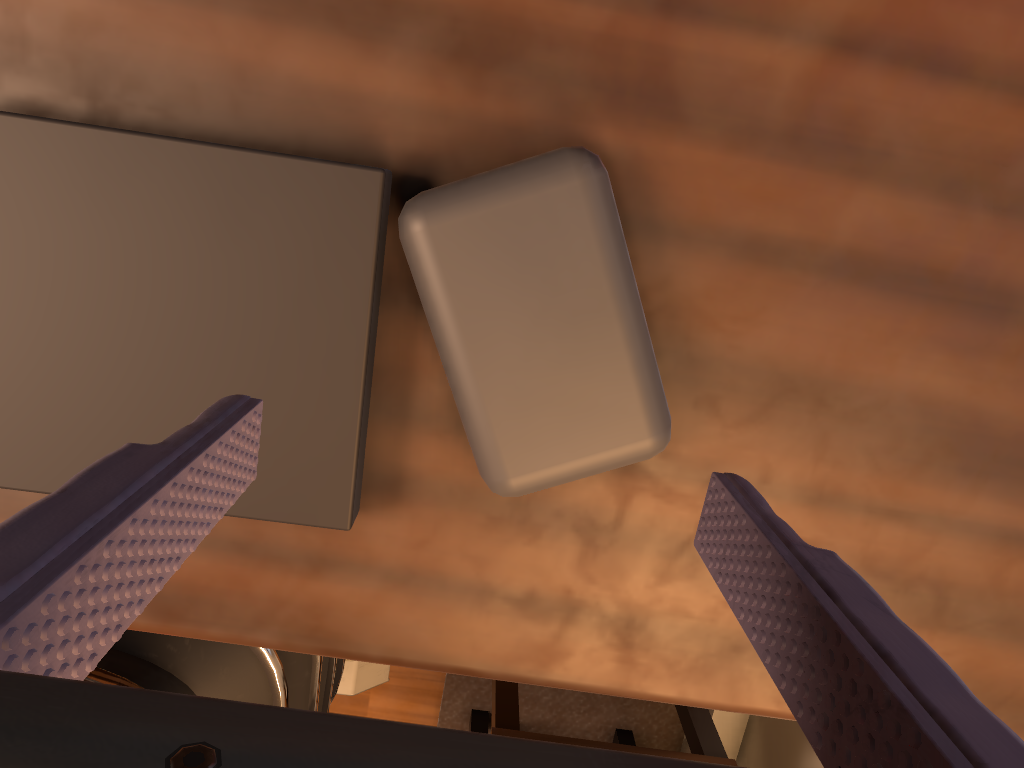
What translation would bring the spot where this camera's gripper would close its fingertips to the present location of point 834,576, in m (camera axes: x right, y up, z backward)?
(0.075, -0.014, 0.056)

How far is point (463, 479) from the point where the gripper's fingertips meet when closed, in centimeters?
13.8

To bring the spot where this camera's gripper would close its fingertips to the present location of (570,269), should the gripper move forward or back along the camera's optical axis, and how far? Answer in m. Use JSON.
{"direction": "forward", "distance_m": 0.081}

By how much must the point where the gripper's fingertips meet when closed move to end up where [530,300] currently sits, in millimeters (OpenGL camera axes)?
(15, 60, -84)

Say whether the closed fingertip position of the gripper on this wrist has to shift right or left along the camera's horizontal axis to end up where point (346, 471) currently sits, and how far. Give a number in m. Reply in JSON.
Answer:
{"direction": "left", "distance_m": 0.066}

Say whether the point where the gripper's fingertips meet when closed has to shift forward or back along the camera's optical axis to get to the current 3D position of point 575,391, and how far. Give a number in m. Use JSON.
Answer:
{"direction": "forward", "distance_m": 0.094}

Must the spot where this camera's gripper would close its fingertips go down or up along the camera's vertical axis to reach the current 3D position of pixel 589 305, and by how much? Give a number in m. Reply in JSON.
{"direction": "up", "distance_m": 0.058}

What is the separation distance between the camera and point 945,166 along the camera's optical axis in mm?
309

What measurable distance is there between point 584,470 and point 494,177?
0.423 ft

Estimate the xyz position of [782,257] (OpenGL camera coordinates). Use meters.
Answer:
(0.120, 0.056, -0.318)

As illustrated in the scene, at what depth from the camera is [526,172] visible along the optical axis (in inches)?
11.09

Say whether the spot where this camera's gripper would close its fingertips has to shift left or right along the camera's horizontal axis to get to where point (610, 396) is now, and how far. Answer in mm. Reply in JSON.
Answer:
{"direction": "right", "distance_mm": 49}

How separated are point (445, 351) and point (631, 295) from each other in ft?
0.265

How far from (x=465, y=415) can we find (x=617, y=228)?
101 mm

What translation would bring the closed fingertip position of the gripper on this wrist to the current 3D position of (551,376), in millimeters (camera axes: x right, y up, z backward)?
(24, 29, -92)

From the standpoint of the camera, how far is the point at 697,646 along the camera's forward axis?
0.368 metres

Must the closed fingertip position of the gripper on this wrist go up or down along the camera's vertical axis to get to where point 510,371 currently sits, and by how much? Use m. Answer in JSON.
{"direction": "up", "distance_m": 0.031}

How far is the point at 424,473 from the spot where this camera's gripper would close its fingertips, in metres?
0.140

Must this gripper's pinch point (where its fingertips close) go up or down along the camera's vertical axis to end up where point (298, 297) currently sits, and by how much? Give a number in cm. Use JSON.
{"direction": "up", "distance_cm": 6.2}

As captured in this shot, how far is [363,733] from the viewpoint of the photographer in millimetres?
71
